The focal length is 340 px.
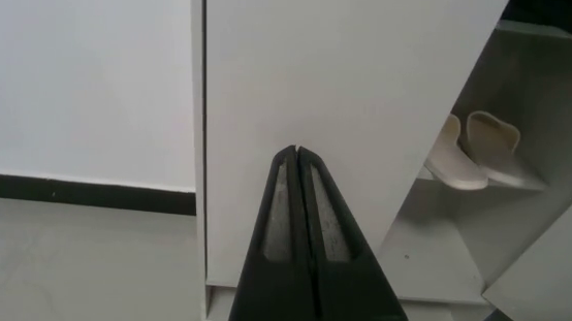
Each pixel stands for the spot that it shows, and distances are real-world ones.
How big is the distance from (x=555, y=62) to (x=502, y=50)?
81 mm

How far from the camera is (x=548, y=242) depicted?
0.43 m

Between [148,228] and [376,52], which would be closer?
[376,52]

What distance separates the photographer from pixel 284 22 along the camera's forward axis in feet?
0.82

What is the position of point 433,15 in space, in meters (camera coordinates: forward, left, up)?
(0.256, -0.107, 0.105)

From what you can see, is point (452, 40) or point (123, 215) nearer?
point (452, 40)

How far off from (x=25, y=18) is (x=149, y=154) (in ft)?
0.91

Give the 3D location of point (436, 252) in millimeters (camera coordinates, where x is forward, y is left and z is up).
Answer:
(594, -258, -159)

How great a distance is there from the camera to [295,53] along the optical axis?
26.6 cm

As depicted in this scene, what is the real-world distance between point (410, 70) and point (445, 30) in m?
0.04

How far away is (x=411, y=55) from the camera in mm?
274

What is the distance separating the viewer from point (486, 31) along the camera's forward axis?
266 mm

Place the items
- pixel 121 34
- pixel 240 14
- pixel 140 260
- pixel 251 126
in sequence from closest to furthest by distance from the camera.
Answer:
1. pixel 240 14
2. pixel 251 126
3. pixel 121 34
4. pixel 140 260

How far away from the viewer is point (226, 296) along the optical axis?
58.6 centimetres

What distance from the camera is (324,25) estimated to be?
0.837 ft

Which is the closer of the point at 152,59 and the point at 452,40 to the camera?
the point at 452,40

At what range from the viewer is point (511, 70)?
0.56 meters

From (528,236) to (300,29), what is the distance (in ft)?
1.45

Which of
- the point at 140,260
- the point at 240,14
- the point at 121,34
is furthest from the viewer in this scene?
the point at 140,260

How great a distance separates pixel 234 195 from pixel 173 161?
337 mm

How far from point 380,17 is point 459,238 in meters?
0.51

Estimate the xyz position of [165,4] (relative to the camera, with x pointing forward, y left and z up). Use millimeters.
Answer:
(479, 171, 220)

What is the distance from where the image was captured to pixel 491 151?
483 millimetres
